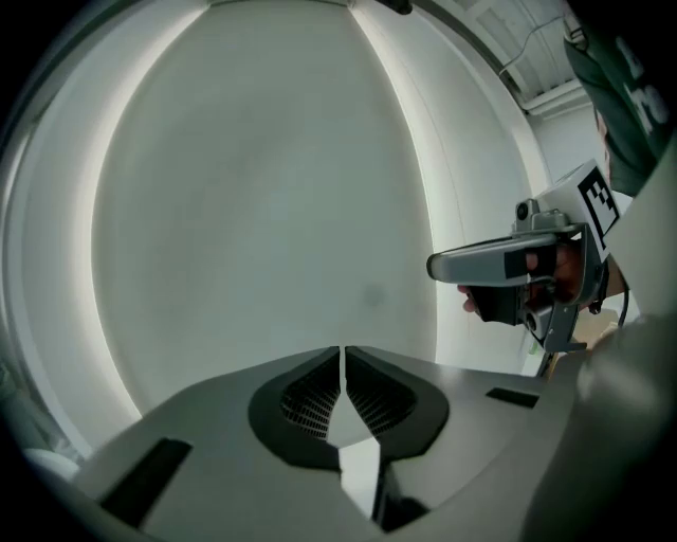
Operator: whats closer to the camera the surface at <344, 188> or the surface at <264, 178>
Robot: surface at <264, 178>
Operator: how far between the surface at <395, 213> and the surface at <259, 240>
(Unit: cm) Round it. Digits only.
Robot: 26
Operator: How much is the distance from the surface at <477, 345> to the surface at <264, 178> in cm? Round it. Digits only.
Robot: 54
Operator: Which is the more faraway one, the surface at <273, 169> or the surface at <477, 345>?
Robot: surface at <477, 345>
